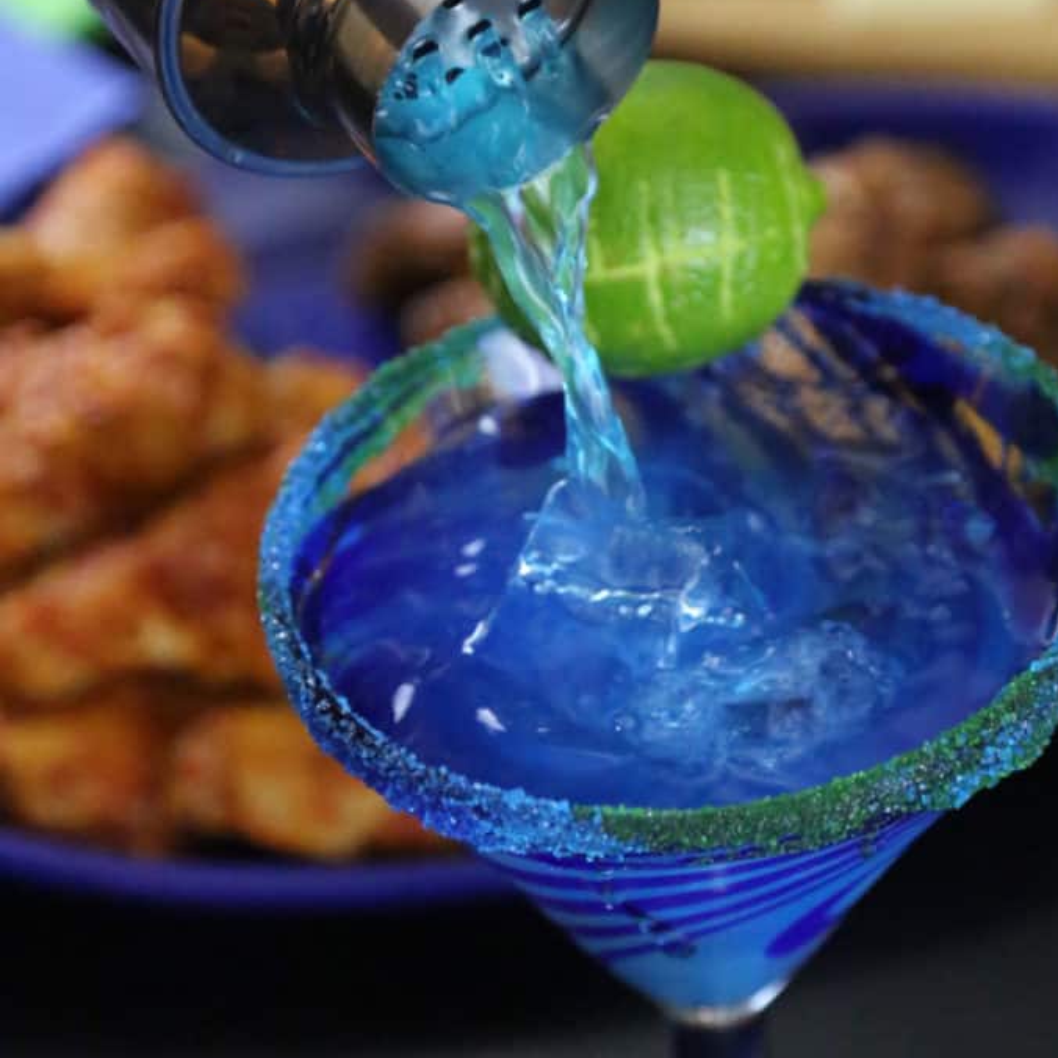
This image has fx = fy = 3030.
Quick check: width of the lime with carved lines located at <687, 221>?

4.9 centimetres

